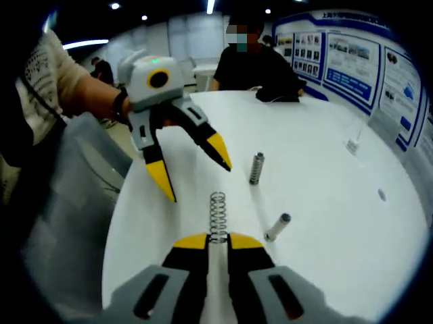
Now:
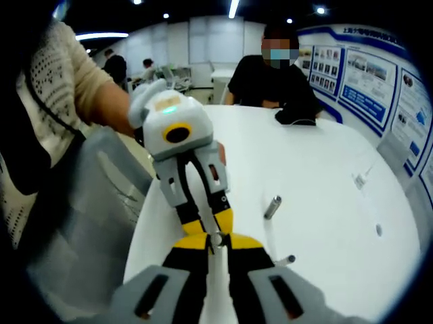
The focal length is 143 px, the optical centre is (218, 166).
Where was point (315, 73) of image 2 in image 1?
[298, 60]
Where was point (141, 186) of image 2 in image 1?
[121, 169]
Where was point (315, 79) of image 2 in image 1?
[298, 66]
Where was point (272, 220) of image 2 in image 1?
[259, 185]
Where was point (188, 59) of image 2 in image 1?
hidden
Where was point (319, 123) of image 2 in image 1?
[303, 100]
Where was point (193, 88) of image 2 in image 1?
hidden
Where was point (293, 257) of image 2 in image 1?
[287, 216]
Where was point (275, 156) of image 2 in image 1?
[258, 128]
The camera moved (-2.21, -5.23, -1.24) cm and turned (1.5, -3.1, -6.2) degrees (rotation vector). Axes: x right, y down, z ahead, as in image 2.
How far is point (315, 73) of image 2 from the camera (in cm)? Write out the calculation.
Match in image 1: (298, 60)
Lens distortion: too large to triangulate
Depth ≈ 210.7 cm
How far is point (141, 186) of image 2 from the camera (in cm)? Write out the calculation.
Match in image 1: (121, 169)
Lens distortion: too large to triangulate
Depth ≈ 28.4 cm
